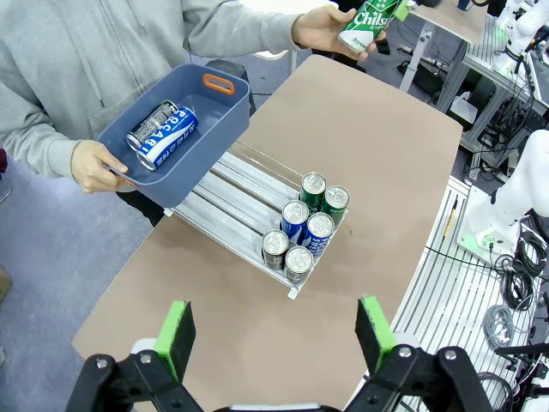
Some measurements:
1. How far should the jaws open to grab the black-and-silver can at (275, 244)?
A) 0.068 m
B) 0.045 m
B) 0.045 m
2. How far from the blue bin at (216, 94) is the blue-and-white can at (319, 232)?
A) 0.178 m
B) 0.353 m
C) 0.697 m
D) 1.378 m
B) 0.353 m
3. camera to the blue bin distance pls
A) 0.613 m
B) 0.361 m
A) 0.613 m
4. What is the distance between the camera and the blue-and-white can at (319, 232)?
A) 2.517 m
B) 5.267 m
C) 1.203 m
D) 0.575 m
D) 0.575 m
